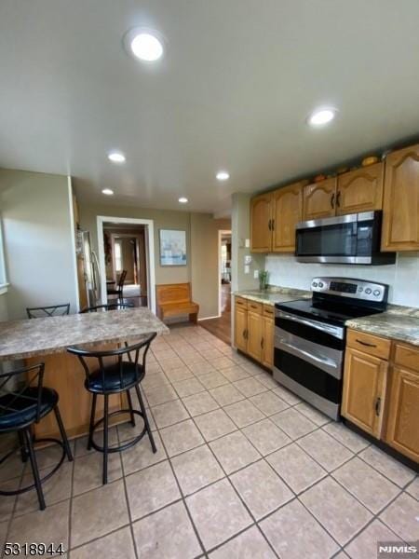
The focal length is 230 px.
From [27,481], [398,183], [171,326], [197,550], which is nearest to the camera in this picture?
[197,550]

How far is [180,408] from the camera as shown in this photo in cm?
225

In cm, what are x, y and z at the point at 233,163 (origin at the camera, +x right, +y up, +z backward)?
(24, 116, -232)

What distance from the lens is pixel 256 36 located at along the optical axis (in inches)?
38.0

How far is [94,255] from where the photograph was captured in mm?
4031

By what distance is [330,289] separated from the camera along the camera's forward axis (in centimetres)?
261

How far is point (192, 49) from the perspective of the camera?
1022mm

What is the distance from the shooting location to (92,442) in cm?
172

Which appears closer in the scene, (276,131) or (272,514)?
(272,514)

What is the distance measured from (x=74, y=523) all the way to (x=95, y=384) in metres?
0.69

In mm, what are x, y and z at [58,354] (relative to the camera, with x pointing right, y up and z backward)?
(-1141, -565, -1752)

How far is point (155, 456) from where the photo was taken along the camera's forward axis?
1707 mm

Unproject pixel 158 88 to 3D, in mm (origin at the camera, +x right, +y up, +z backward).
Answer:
(-275, 1036, -1258)

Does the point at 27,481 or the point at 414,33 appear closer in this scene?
the point at 414,33

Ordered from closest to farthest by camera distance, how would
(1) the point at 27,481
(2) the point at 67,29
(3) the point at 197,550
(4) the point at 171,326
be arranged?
1. (2) the point at 67,29
2. (3) the point at 197,550
3. (1) the point at 27,481
4. (4) the point at 171,326

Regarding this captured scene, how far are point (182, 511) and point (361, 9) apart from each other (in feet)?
8.14

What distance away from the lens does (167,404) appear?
231 centimetres

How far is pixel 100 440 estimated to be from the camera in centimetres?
188

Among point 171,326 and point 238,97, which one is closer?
point 238,97

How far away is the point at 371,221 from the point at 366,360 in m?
1.14

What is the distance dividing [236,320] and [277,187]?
1932mm

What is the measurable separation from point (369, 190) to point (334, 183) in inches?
14.1

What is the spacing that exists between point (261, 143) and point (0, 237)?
2673 mm
